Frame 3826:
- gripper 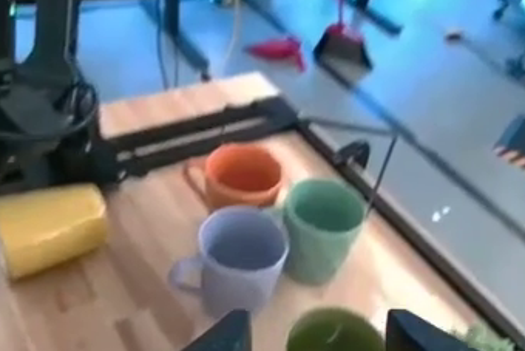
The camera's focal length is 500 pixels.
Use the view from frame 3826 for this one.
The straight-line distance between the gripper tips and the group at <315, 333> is 37cm.
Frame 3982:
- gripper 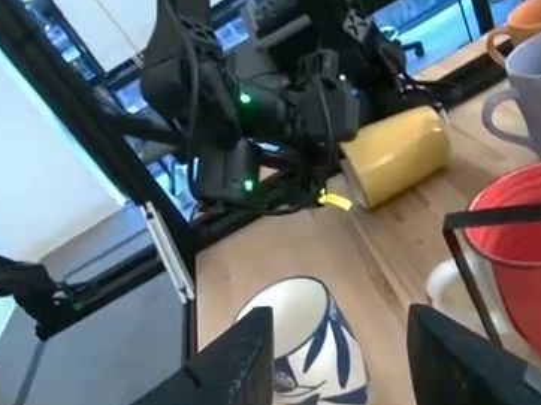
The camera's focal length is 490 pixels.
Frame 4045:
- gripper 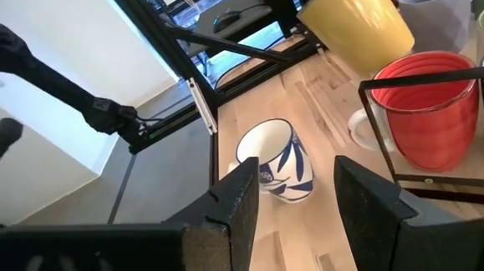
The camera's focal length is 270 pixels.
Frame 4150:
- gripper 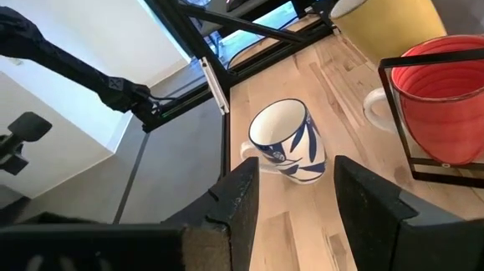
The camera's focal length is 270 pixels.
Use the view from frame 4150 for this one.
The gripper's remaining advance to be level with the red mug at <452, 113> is 10cm.
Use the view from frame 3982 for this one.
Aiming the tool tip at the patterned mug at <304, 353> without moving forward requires 1cm left and 13cm down.
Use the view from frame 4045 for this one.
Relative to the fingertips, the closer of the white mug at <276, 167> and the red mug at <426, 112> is the red mug.
